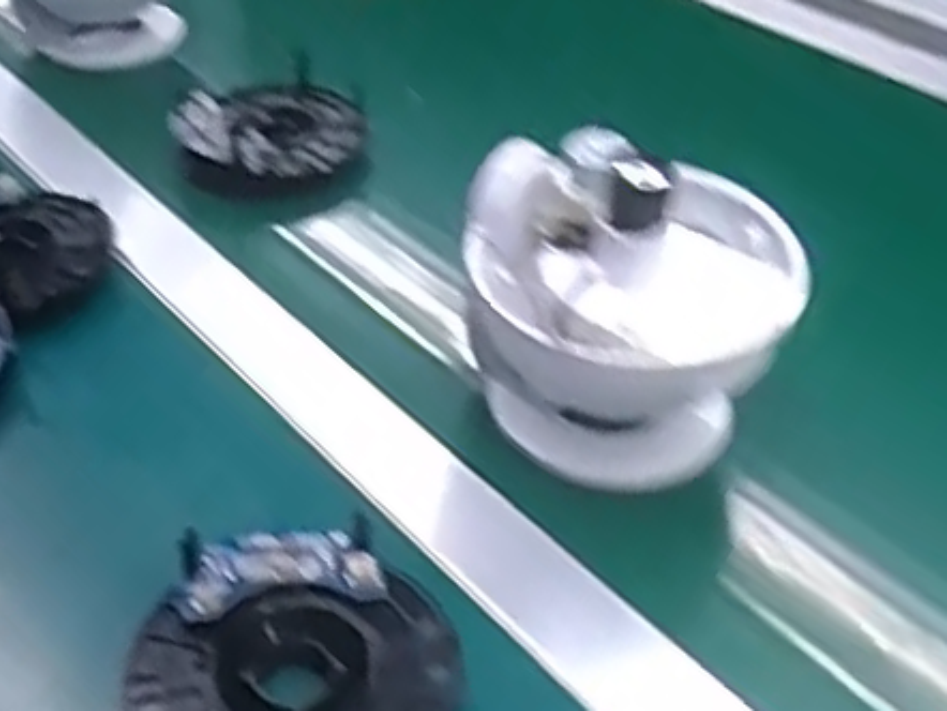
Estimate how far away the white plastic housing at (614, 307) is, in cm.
47.3
